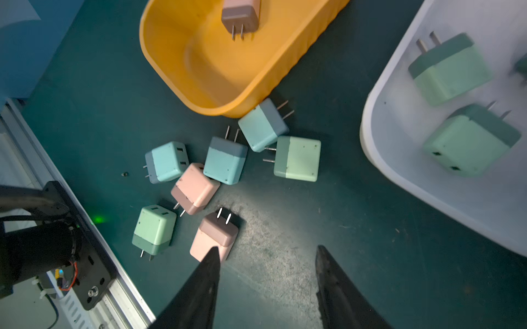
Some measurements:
> Is the mint green plug at x=449, y=70 to the gripper's left or to its right?
right
> What's the distance to the mint green plug at x=449, y=70 from the camera position? (Unit: inches) Digits only.
6.4
> Where does the mint green plug at x=449, y=70 lie vertically with respect to the gripper's line of approach, according to the wrist camera? (Unit: inches) Digits only. Count down as positive.
-3.1
